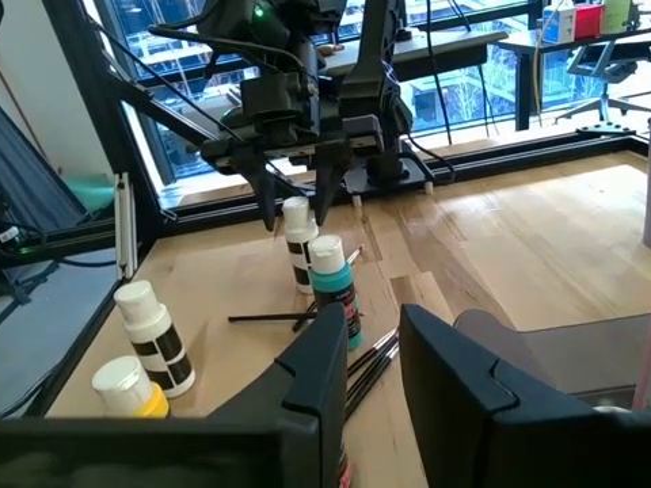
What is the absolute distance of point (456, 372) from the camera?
0.224 ft

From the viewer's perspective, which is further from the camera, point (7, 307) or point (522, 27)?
point (522, 27)

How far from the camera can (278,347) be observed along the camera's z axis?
39.9 cm

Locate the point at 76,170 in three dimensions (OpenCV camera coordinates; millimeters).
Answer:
(-1929, -573, 3431)

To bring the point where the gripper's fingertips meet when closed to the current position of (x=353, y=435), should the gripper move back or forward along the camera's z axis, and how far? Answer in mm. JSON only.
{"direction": "forward", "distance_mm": 192}

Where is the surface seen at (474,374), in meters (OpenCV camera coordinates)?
(0.023, 0.020, 0.067)

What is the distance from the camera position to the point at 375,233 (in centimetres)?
56.0

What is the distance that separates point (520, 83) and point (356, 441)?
2638 mm

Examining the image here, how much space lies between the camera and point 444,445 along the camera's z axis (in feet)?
0.244

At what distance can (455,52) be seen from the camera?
1014 mm

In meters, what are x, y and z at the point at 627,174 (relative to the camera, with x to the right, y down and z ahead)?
(0.407, -0.094, 0.575)

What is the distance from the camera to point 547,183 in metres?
0.597

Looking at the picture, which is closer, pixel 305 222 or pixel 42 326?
pixel 305 222

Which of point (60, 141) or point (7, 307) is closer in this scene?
point (7, 307)

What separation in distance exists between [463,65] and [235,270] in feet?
2.657

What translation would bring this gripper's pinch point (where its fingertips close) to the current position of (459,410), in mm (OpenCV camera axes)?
(7, 7, -42)

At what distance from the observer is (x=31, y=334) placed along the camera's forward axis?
213.0cm

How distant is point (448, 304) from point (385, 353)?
87 mm

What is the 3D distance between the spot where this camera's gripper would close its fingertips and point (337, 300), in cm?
24.5

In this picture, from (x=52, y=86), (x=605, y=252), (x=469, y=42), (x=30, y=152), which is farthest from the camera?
(x=52, y=86)

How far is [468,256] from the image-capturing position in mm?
472

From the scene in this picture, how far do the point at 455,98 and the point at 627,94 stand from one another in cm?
143.7

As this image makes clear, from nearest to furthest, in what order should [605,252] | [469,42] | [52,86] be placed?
[605,252] < [469,42] < [52,86]

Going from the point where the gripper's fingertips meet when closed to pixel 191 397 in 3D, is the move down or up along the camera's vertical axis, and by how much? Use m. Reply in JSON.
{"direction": "down", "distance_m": 0.108}

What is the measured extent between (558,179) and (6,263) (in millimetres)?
829

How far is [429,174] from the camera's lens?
0.632 m

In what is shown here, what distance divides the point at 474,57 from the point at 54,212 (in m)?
2.901
